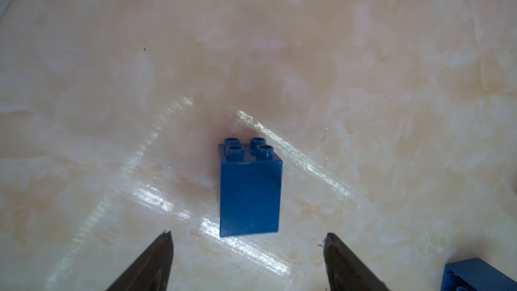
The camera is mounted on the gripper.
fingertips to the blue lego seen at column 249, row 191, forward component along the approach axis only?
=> about 18 millimeters
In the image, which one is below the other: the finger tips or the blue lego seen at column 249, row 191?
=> the finger tips
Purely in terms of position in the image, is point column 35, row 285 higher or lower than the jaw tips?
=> lower
